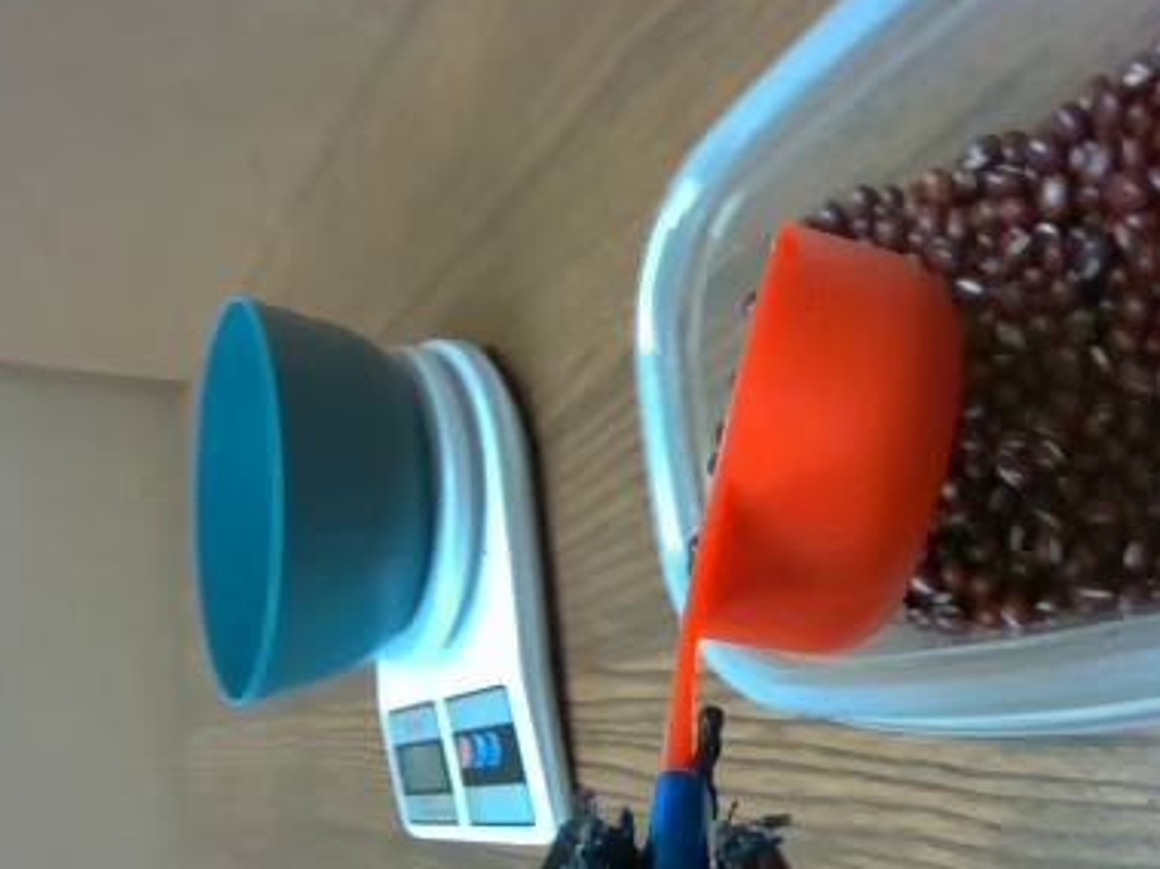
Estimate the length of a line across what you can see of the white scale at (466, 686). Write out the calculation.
Real size ~ 20.8 cm
Edges: (425, 345), (485, 840)
Size in pixels = sqrt((485 - 425)**2 + (840 - 345)**2) = 499 px
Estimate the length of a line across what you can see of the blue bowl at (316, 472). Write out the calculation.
Real size ~ 13.7 cm
Edges: (313, 319), (313, 677)
Size in pixels = 677 - 319 = 358 px
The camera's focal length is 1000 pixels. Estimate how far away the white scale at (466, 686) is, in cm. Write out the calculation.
Distance = focal length * real size / size in pixels = 1000 * 20.8 / 499 = 41.7 cm
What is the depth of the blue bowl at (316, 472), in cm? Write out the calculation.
Distance = focal length * real size / size in pixels = 1000 * 13.7 / 358 = 38.3 cm
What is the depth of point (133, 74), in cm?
58.9
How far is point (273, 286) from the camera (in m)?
0.789
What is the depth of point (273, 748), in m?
0.758
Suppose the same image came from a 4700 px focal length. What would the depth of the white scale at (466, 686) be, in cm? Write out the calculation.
Distance = focal length * real size / size in pixels = 4700 * 20.8 / 499 = 195.9 cm
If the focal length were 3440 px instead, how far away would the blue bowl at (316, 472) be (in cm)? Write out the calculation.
Distance = focal length * real size / size in pixels = 3440 * 13.7 / 358 = 131.6 cm
